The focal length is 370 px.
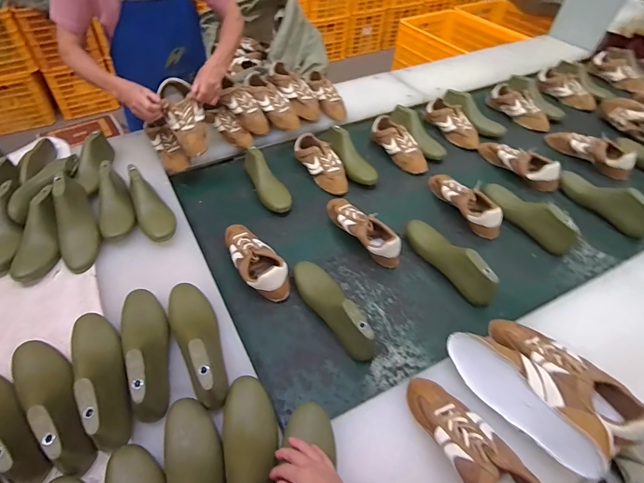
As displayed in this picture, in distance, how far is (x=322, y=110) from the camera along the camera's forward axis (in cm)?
129.0

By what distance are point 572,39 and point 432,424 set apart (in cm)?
202.0

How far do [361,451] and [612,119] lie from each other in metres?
1.466

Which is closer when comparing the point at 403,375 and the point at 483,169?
the point at 403,375

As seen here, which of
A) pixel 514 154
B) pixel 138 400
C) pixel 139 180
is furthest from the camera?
pixel 514 154

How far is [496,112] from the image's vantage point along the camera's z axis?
4.862 ft

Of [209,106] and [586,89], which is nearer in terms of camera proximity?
[209,106]

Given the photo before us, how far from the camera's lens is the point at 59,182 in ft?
2.618

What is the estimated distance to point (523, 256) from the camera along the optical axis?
997 millimetres

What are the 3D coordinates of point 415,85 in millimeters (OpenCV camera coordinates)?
(368, -628, 1537)

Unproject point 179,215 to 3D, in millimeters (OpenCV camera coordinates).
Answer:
(-362, -65, 898)

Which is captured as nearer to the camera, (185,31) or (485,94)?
(185,31)

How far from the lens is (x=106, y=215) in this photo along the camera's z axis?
2.818 ft

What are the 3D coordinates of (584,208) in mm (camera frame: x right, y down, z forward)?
(739, -94, 1136)

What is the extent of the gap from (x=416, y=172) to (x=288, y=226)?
18.12 inches

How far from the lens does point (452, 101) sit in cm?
134.7

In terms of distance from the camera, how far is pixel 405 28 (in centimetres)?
209.9

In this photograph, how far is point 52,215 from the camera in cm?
78.8

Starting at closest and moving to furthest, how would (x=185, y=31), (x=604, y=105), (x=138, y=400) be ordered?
(x=138, y=400)
(x=185, y=31)
(x=604, y=105)

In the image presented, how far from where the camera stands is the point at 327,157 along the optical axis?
3.670 feet

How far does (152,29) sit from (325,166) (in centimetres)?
61.7

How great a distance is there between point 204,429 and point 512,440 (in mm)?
513

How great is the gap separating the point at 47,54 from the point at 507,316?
281.9 cm
